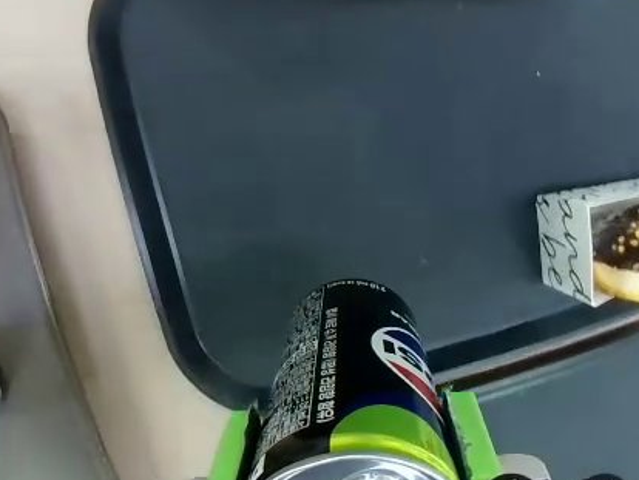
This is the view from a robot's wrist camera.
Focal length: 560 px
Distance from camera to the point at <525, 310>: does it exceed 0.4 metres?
No.
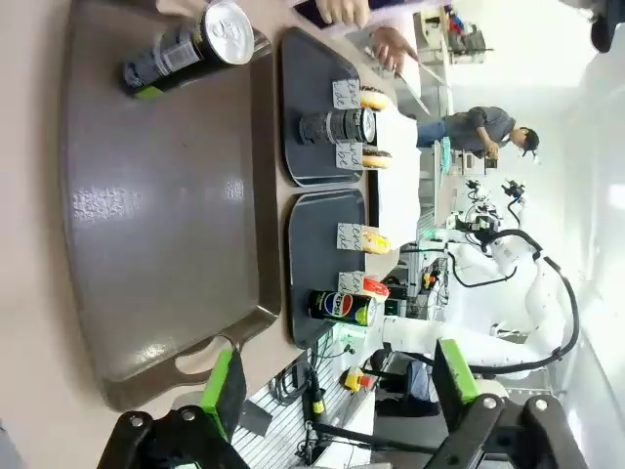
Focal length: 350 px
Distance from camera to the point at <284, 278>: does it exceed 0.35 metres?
Yes.
